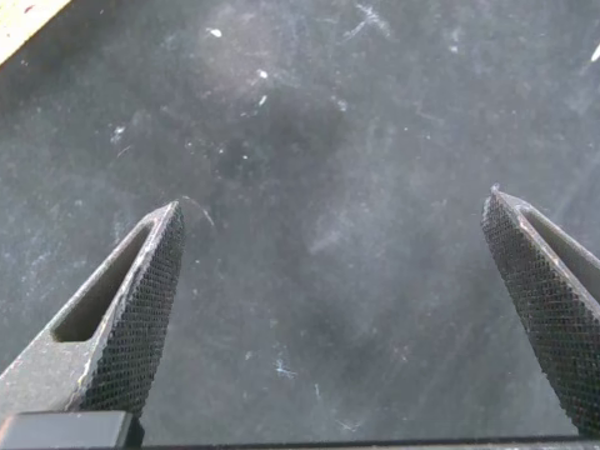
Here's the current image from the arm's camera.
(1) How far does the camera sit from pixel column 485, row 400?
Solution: 234 mm
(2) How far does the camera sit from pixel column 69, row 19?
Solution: 222 mm
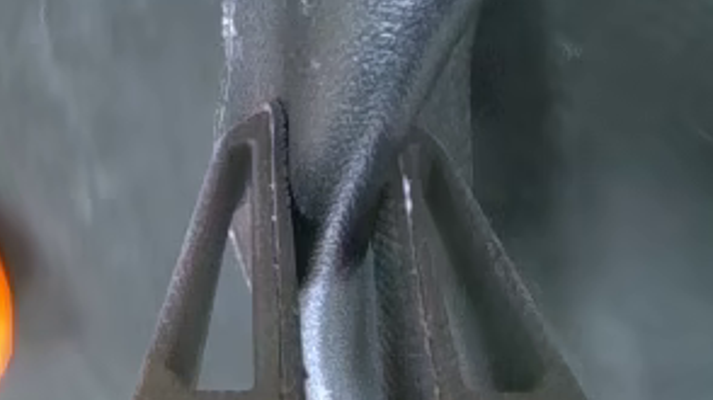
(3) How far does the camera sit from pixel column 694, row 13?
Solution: 164 mm
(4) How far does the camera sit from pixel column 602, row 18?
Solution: 166 mm
